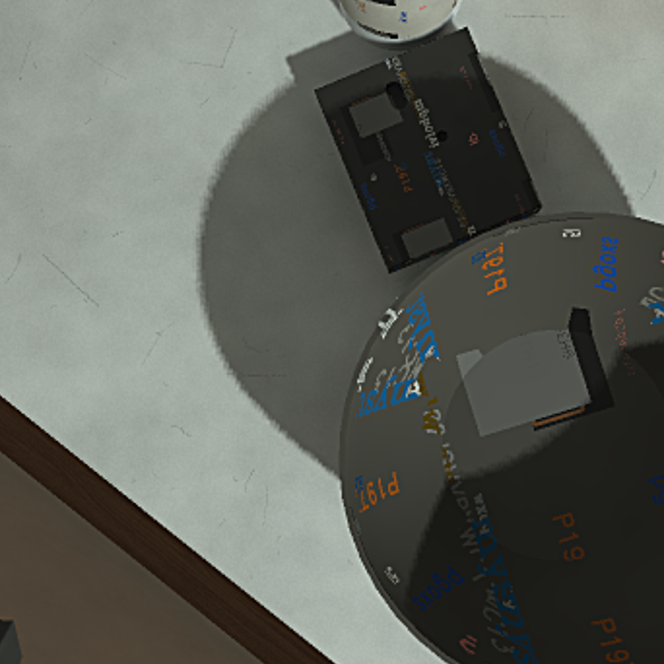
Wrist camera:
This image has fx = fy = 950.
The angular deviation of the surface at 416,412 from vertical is 39 deg.
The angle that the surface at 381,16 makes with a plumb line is 0 deg.
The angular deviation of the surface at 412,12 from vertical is 0 deg.
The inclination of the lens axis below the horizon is 84 deg.
